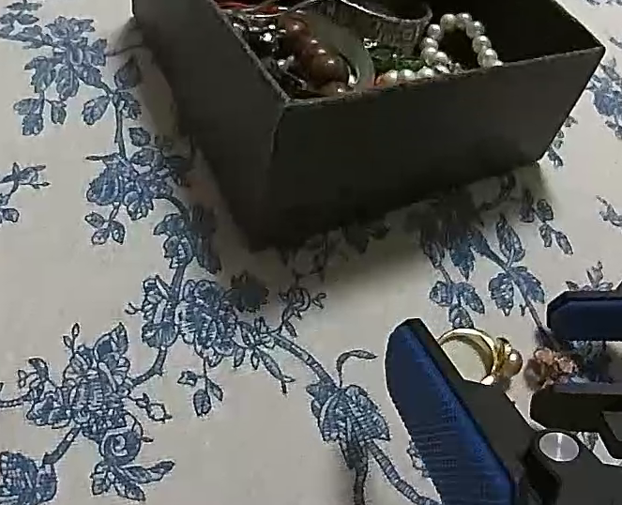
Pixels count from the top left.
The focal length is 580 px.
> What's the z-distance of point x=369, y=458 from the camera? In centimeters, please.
14.1 cm.
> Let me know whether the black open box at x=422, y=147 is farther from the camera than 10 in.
No.
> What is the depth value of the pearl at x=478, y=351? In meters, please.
0.163 m.
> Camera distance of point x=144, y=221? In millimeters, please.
164 mm.
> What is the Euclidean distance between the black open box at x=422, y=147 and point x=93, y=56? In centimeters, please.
12.9 cm.
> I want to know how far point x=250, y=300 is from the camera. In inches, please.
6.2 in.
